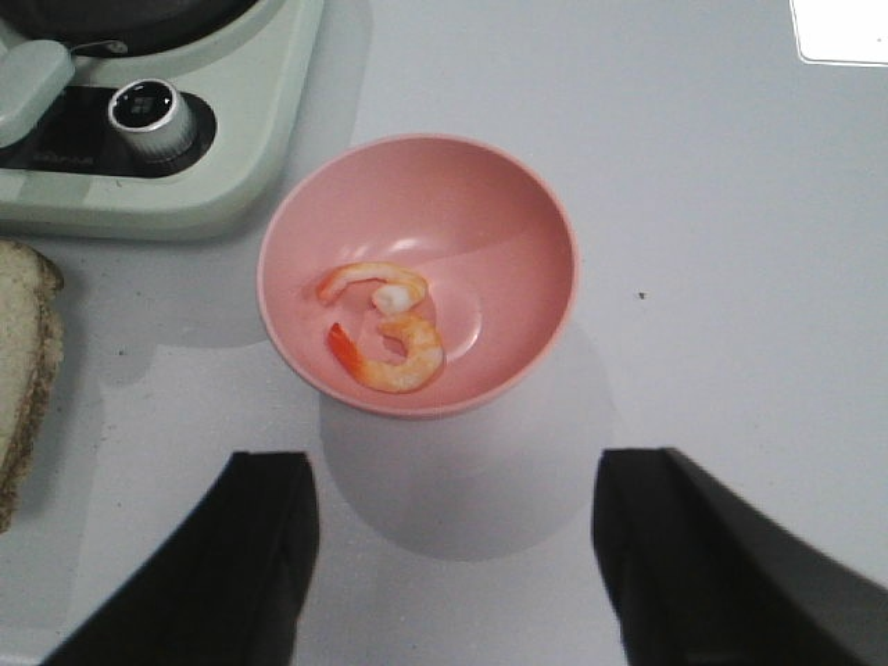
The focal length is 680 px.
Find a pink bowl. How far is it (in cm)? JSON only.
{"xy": [446, 207], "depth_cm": 33.7}
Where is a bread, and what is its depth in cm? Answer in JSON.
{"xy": [32, 280], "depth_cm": 31.7}
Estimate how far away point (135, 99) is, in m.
0.308
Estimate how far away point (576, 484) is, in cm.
30.2
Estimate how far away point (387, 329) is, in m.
0.322
